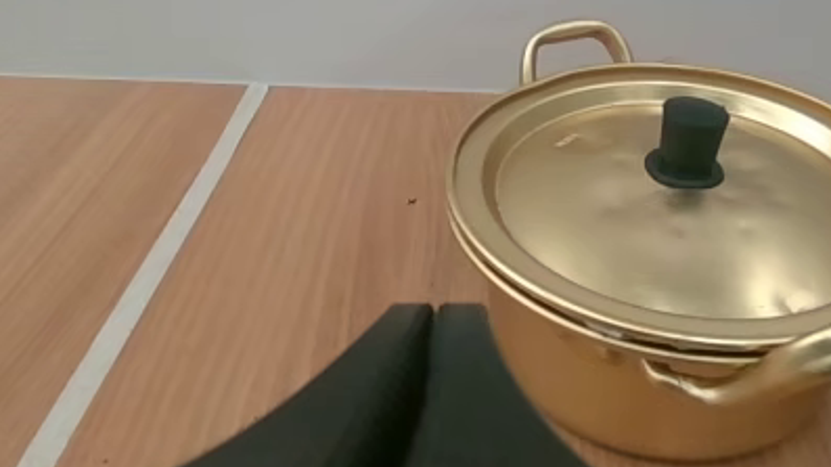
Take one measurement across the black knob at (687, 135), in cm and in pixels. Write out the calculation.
Physical span ≈ 3.2 cm
Opposite edges: (682, 189), (691, 98)
Apparent span = √((691 - 682)² + (189 - 98)²) = 91 px
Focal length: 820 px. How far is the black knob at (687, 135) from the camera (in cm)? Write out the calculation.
Distance = focal length · physical span / apparent span = 820 · 3.2 / 91 = 28.8 cm
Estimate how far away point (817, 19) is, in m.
0.477
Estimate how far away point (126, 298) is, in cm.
33.7
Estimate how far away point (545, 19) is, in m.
0.479
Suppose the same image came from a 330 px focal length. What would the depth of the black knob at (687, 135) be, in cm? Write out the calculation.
Distance = focal length · physical span / apparent span = 330 · 3.2 / 91 = 11.6 cm
